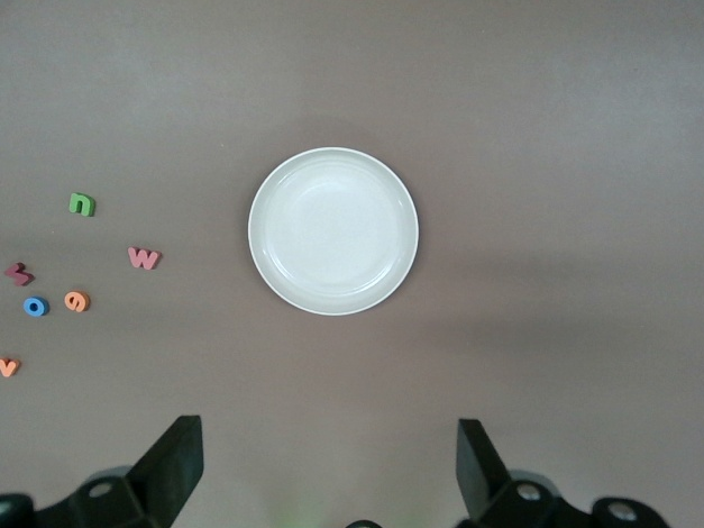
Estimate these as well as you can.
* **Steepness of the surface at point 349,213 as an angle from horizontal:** 1°
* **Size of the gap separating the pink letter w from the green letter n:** 2.3 inches
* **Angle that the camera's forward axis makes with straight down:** 14°
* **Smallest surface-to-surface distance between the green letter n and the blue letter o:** 4.7 inches
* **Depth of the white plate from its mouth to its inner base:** 0.7 inches
